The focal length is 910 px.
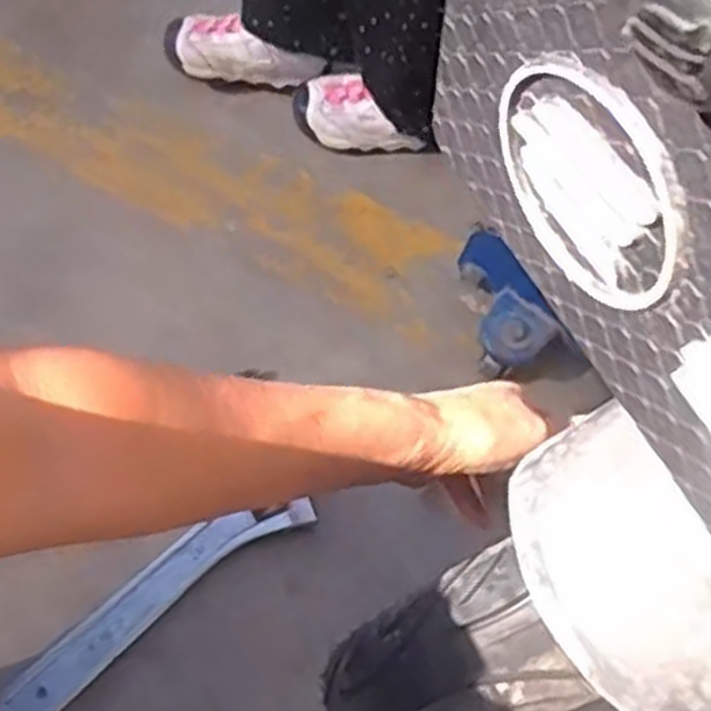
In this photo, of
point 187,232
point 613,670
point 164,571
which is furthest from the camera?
point 187,232

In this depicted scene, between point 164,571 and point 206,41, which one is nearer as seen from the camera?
point 164,571

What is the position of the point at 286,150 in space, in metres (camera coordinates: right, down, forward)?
(-0.071, -0.207, 0.904)

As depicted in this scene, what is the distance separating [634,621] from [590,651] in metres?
0.018

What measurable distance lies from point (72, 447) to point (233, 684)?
387mm

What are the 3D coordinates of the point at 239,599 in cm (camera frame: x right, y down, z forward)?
(-9.2, 18.8, 70.8)

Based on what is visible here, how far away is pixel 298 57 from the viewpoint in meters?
0.912

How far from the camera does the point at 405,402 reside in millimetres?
491

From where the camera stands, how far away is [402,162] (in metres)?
0.900

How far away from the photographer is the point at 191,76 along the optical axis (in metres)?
0.924

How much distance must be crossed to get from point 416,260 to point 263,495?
45.9 centimetres

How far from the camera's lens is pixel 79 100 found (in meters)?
0.907

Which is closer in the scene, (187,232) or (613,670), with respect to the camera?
(613,670)

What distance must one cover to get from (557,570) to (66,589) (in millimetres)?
483

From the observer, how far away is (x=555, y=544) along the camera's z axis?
352 millimetres

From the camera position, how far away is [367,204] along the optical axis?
89.9cm

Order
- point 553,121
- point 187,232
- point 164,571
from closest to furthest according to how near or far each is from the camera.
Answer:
point 553,121 < point 164,571 < point 187,232

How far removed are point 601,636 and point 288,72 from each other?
2.368 ft

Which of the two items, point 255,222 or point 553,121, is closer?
point 553,121

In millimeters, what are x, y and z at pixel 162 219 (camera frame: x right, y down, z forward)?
(-186, -131, 849)

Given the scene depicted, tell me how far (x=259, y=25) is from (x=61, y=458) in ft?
2.100

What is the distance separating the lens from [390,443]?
18.96 inches

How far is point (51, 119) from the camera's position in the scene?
2.920 feet
